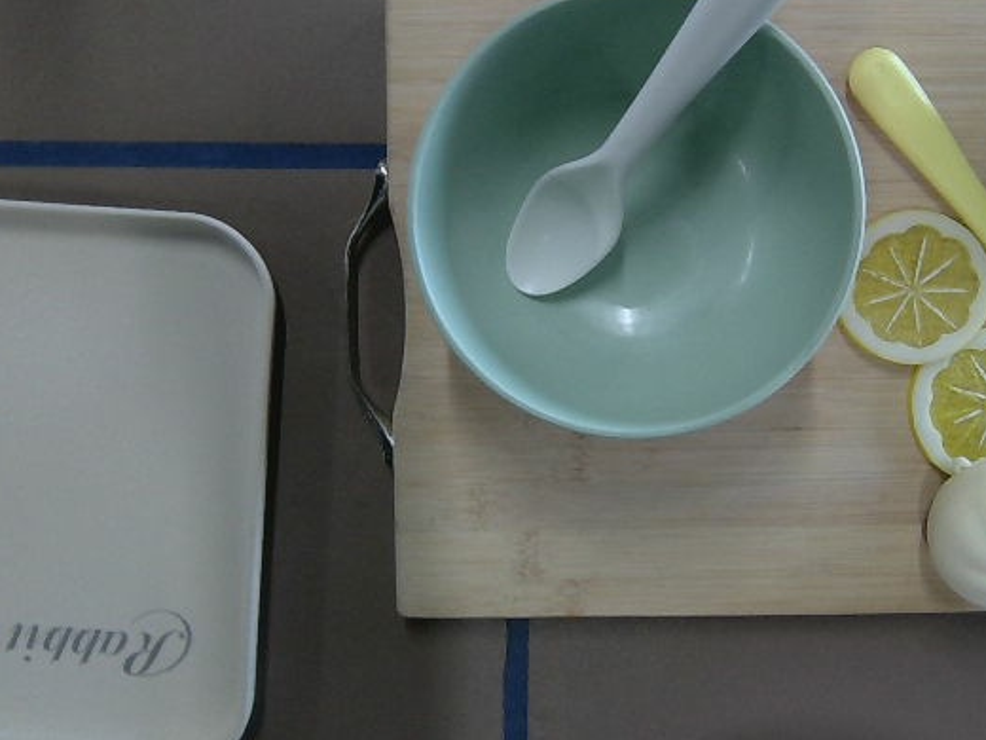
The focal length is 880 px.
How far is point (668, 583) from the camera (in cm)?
33.8
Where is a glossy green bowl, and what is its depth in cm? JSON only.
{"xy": [717, 293], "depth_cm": 30.4}
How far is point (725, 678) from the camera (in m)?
0.353
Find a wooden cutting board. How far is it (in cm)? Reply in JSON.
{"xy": [776, 511], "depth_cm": 33.7}
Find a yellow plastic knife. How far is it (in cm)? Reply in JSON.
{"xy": [882, 82], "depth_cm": 32.7}
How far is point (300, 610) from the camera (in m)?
0.352
